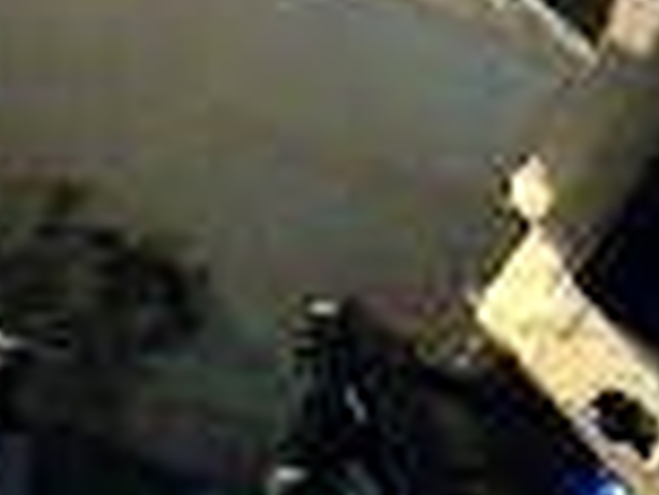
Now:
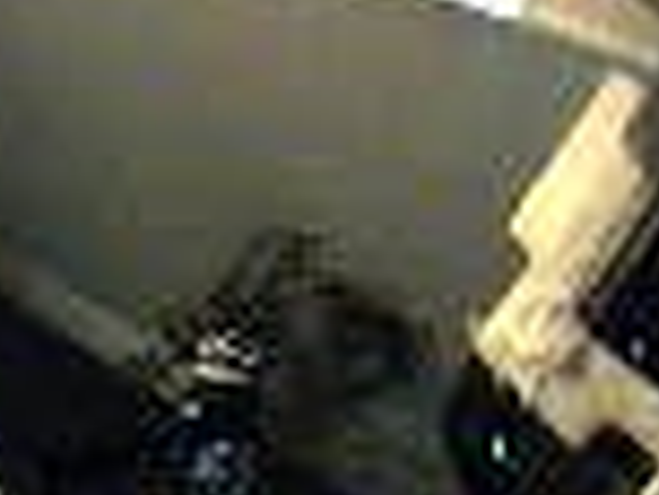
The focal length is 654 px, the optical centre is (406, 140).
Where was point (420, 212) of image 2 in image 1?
[200, 155]
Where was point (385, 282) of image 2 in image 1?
[162, 228]
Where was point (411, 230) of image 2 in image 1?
[191, 173]
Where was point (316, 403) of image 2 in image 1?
[99, 365]
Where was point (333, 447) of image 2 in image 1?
[128, 409]
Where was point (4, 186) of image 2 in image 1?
out of view
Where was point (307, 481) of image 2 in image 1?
[90, 444]
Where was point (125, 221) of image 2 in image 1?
out of view
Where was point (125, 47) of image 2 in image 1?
out of view
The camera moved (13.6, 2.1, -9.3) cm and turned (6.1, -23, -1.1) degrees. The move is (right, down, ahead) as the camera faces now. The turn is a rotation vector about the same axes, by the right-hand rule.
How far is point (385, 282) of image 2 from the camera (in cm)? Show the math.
Same point in image 1: (162, 228)
Lens distortion: too large to triangulate
Depth by eye ≈ 229.4 cm
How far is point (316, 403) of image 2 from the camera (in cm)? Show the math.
Same point in image 1: (99, 365)
Lens distortion: too large to triangulate
Depth by eye ≈ 248.7 cm
